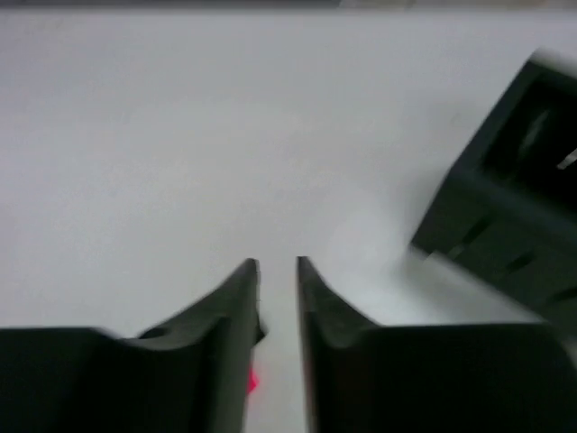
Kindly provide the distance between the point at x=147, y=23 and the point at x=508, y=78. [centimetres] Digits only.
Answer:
44.0
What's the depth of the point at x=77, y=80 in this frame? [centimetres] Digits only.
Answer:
44.3
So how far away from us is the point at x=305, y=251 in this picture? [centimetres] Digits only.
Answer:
32.1
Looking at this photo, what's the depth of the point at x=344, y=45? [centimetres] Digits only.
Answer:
40.4
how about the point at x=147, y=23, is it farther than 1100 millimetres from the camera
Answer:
no
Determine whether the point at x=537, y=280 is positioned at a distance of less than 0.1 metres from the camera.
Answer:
no
